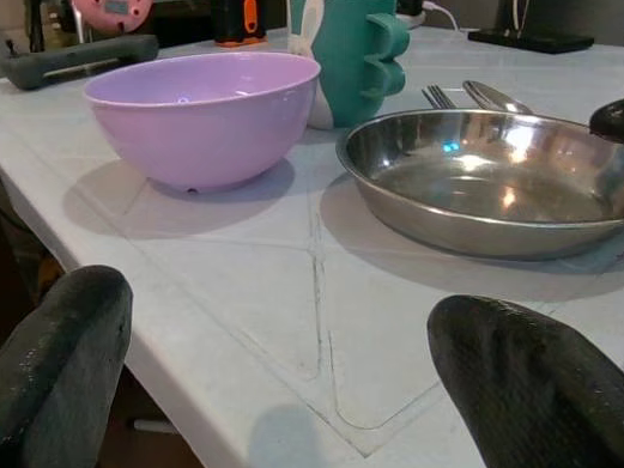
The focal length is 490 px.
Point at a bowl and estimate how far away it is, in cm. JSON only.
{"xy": [201, 110], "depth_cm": 24.3}
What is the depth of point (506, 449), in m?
0.077
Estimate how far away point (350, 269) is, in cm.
22.8
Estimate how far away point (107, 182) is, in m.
0.337
